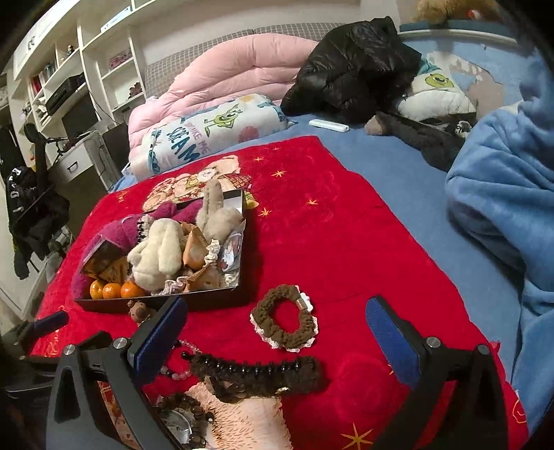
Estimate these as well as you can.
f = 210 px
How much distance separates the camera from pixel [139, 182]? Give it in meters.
around 0.645 m
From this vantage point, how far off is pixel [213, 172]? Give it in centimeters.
around 52.4 cm
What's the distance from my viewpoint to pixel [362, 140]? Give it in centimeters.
around 56.4 cm
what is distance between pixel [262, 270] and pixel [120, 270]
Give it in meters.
around 0.227 m
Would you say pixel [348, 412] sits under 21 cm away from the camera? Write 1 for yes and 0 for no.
1
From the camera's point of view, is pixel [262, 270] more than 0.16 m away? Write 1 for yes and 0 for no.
1
